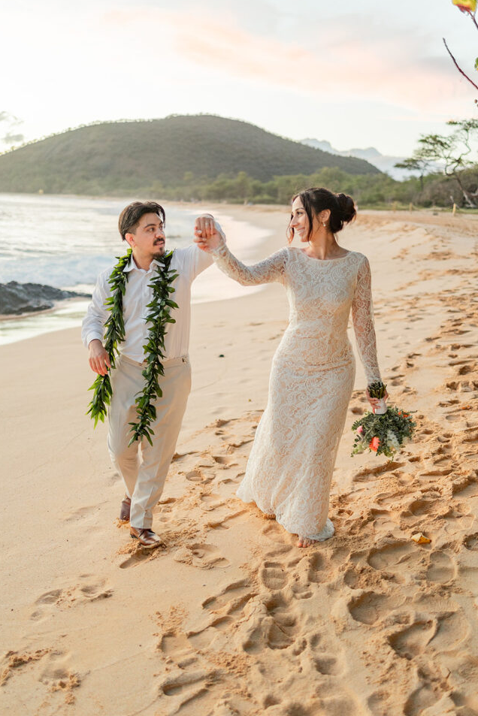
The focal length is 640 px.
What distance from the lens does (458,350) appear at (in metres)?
6.55

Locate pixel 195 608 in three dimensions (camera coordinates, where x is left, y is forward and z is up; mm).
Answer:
(201, 2981, -1166)

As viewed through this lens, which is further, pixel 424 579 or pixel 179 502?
pixel 179 502

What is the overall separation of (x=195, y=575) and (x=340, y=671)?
0.94 m

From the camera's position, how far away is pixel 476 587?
2.92 meters

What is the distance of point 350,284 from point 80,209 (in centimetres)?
6175

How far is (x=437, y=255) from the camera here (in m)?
15.1

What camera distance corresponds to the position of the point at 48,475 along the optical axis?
4.48 metres

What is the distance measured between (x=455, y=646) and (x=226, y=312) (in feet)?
27.1

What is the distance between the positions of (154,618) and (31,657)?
55 cm

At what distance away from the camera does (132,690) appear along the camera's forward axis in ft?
8.24

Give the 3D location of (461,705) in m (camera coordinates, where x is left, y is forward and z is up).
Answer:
(-0.80, 2.31, -1.26)

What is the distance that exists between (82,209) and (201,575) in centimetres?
6224

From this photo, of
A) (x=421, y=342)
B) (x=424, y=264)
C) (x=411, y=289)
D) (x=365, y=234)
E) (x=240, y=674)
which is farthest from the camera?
(x=365, y=234)

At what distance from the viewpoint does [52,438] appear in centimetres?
516

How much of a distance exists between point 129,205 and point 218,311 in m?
7.35

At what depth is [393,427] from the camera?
3.43 m

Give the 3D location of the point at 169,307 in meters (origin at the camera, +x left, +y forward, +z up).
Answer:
(0.37, 3.39, 0.27)

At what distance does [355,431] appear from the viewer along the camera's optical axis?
3.67 metres

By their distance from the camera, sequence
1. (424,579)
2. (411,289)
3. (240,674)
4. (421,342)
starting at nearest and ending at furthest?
(240,674) → (424,579) → (421,342) → (411,289)

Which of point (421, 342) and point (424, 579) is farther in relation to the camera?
point (421, 342)

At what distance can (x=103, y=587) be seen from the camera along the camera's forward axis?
3178 millimetres

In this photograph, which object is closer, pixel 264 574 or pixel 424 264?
pixel 264 574
